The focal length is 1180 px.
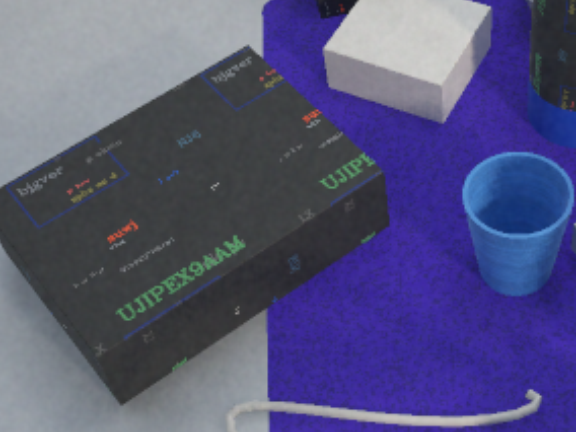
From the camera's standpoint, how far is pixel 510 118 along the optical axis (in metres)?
0.892

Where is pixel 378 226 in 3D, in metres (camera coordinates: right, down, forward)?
(0.064, 0.007, 0.834)

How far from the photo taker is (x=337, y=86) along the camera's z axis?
0.929 m

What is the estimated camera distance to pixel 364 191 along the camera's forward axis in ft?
2.613

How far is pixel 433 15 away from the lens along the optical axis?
2.986ft

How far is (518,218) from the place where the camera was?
0.805m

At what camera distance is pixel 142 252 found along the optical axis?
780mm

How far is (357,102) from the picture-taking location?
922mm

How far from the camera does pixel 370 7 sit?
92.4 centimetres

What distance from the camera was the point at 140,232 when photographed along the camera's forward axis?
79.0cm
